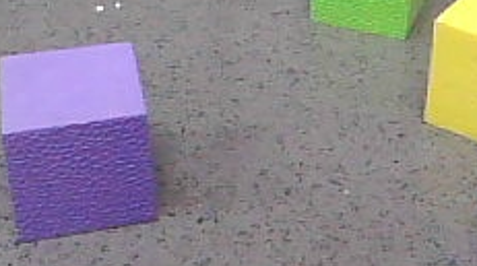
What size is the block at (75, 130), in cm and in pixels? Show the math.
Physical span ≈ 8.1 cm
Edge pixels: (63, 49), (90, 229)
Span in the image = sqrt((90 - 63)^2 + (229 - 49)^2) = 182 px
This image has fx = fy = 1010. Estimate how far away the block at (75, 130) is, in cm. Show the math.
Depth = focal length * physical span / span in the image = 1010 * 8.1 / 182 = 45.0 cm
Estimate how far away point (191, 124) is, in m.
0.517
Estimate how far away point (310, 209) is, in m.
0.465
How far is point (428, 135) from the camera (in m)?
0.515
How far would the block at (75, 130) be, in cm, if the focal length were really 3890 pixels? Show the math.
Depth = focal length * physical span / span in the image = 3890 * 8.1 / 182 = 173.1 cm
